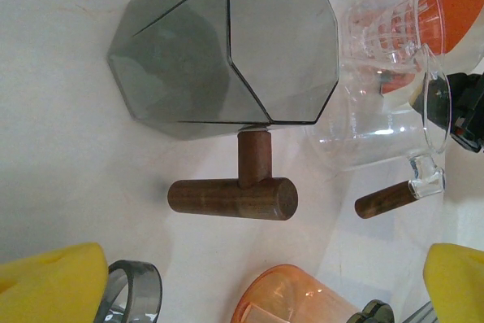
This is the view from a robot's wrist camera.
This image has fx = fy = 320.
(1) fingertips—the wooden handle seen at <255, 198> distance (inches)?
Solution: about 2.1 inches
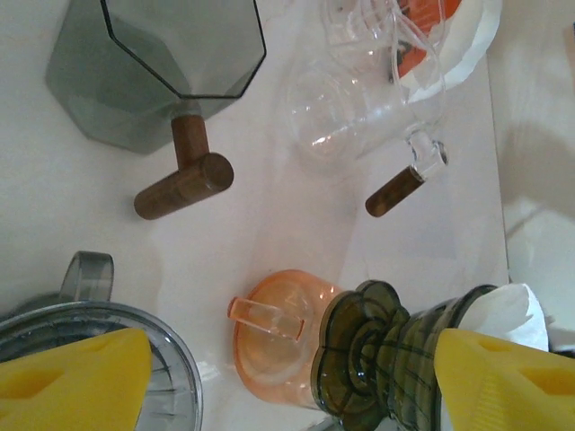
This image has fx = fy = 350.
(2) fingertips—the filter seen at <508, 310> distance (inches)?
Solution: about 5.0 inches
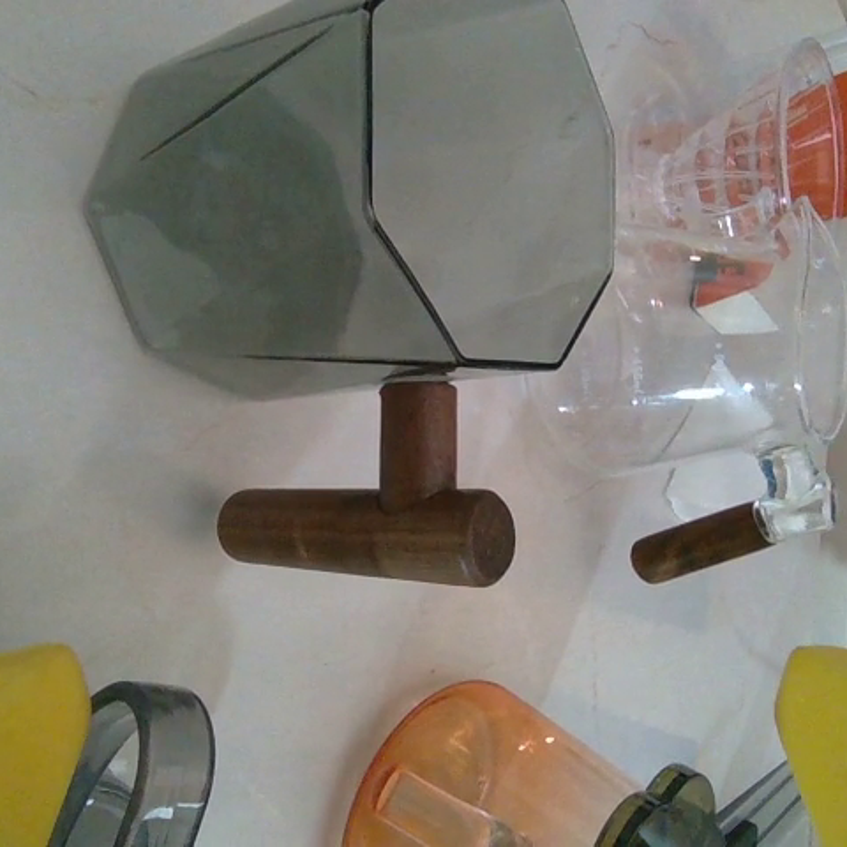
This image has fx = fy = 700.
(3) fingertips—the orange vessel seen at <473, 777> distance (inches)?
Solution: about 8.7 inches
